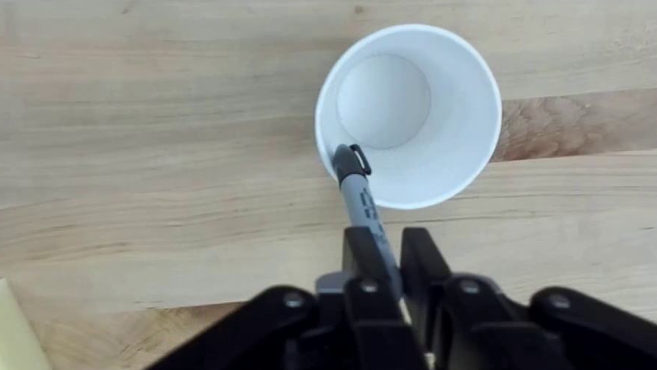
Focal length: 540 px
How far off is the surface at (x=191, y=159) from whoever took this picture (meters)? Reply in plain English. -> The z-distance from the camera to the surface at (x=191, y=159) is 0.360 meters.
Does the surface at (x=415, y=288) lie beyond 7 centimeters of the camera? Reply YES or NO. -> YES.
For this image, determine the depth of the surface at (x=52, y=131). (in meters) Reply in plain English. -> Along the camera's viewing axis, the surface at (x=52, y=131) is 0.346 meters out.
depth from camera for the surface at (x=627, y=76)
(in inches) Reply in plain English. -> The surface at (x=627, y=76) lies at roughly 15.4 inches from the camera.
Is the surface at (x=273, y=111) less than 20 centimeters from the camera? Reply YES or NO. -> NO.
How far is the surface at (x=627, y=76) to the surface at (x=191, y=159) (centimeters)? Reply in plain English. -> A string stretched from the surface at (x=627, y=76) to the surface at (x=191, y=159) would measure 30.4 centimeters.
